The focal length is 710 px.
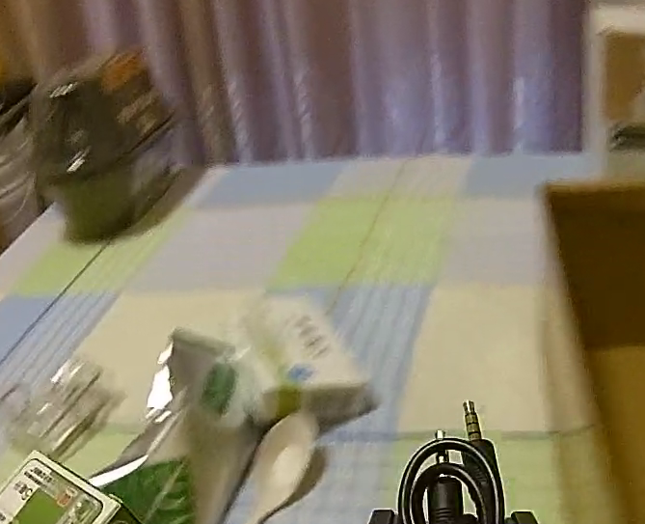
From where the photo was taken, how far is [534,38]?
1499 millimetres

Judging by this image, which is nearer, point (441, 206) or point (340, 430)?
point (340, 430)

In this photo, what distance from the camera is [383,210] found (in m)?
0.717

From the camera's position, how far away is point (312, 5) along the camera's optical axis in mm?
1580

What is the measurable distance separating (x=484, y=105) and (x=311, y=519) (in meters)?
1.375

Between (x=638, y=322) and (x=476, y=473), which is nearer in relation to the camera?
(x=476, y=473)

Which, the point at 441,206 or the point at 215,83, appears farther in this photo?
the point at 215,83

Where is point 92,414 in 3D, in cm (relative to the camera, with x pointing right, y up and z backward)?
(-17.2, -10.6, -50.5)

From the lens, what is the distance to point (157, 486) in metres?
0.380

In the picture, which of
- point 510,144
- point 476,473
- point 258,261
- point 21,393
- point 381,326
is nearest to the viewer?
point 476,473

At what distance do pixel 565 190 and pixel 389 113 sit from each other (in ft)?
4.279

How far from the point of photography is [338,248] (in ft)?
2.181

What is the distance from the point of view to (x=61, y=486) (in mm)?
201

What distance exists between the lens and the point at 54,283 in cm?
70.0

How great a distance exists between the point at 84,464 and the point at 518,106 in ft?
4.505

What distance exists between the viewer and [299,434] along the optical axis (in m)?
0.430

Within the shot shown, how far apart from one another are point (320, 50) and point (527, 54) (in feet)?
1.535

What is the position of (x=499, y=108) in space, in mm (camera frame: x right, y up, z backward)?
(396, 359, -1608)

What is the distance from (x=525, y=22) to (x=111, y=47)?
3.148ft

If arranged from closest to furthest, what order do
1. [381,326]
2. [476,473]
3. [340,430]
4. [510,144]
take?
[476,473], [340,430], [381,326], [510,144]

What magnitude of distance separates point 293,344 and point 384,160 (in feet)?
1.304

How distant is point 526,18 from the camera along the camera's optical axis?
148.0 cm

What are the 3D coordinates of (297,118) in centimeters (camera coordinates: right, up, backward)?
(-6.5, 34.0, -169.9)
